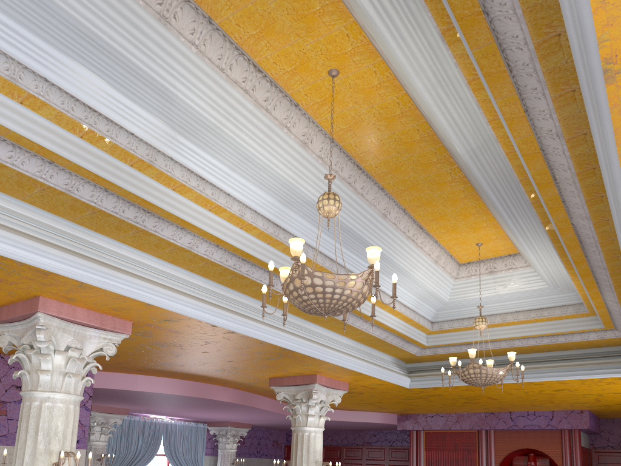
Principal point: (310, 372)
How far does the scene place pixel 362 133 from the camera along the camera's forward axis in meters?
5.07

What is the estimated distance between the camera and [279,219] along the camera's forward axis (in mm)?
5571

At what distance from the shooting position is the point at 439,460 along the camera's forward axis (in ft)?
48.1

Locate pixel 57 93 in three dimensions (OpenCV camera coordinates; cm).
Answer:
(-176, -194, 361)

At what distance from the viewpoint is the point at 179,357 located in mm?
7799

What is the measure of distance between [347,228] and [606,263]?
271cm

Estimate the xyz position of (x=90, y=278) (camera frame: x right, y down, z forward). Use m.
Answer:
(-1.93, -0.82, 4.54)

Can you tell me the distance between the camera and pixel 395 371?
9644 mm

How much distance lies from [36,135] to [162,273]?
192 centimetres

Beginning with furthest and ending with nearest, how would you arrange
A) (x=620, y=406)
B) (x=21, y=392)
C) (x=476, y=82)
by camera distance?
(x=620, y=406) > (x=21, y=392) > (x=476, y=82)

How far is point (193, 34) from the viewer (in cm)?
378

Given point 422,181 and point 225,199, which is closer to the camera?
point 225,199

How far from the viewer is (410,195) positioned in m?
6.20

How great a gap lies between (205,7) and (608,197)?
3.03 m

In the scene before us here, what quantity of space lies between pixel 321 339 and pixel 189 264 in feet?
8.95

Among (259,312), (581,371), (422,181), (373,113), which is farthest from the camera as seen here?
(581,371)

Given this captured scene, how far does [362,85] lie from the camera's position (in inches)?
174

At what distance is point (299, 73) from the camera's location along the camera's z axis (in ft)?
14.2

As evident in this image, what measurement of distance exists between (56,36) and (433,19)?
94.8 inches

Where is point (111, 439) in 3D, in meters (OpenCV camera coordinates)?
(-5.29, 1.78, 13.85)

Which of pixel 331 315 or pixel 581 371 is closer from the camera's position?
pixel 331 315

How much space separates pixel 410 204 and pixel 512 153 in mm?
2554

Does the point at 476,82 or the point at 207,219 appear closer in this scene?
the point at 476,82
